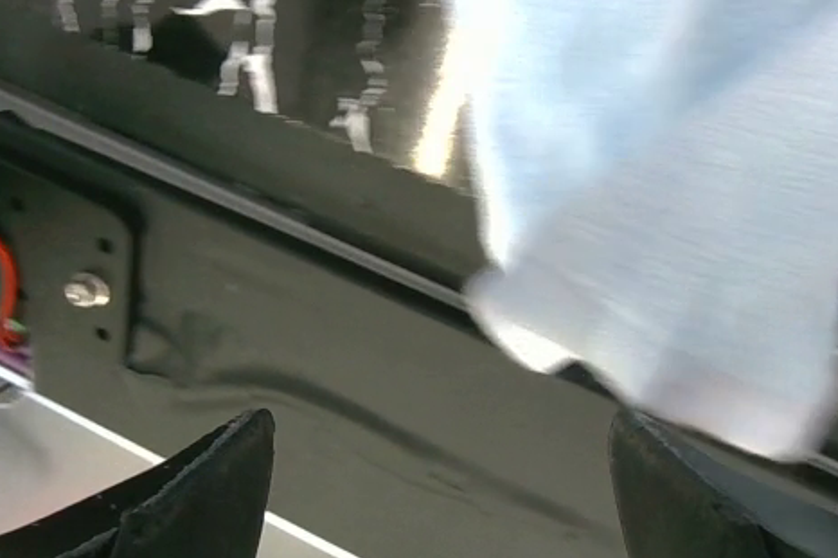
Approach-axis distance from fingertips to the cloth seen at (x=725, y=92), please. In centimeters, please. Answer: That'd be 8.2 cm.
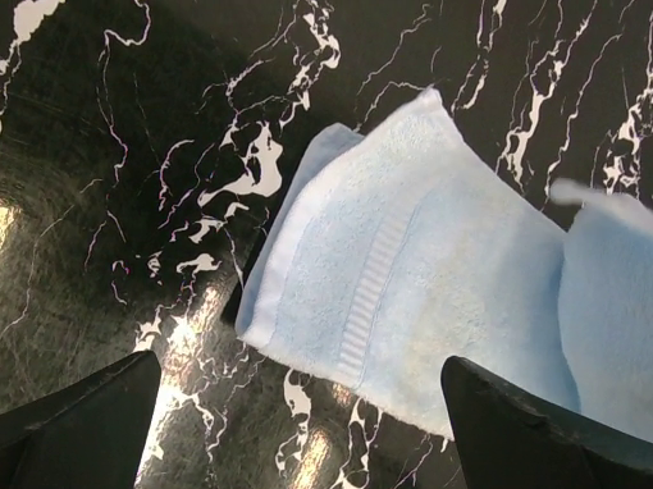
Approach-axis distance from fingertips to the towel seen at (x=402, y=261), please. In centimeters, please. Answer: That'd be 14.7 cm.
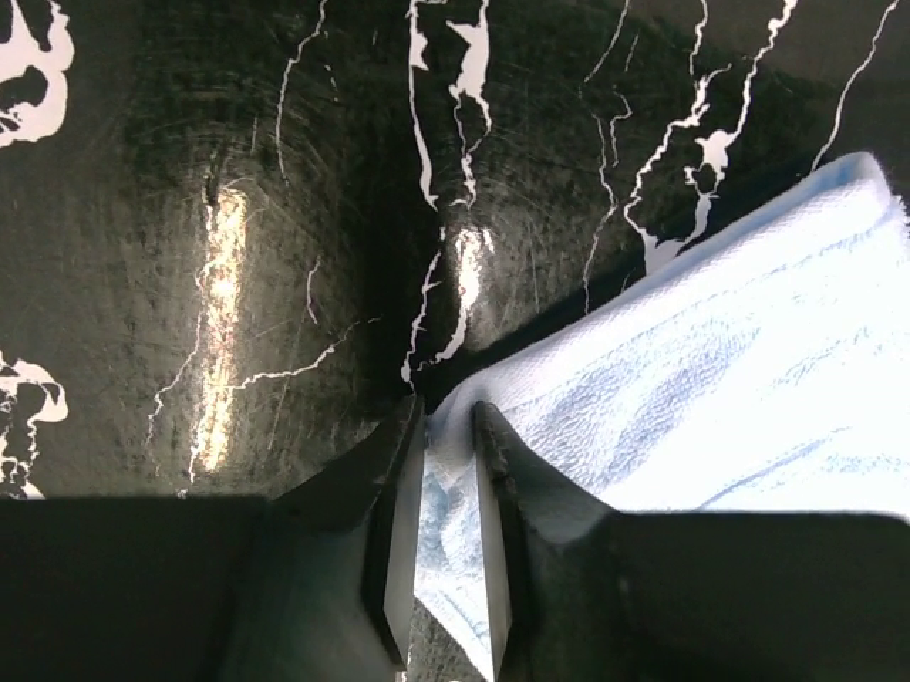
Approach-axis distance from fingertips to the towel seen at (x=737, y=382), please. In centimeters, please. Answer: That'd be 1.0 cm.
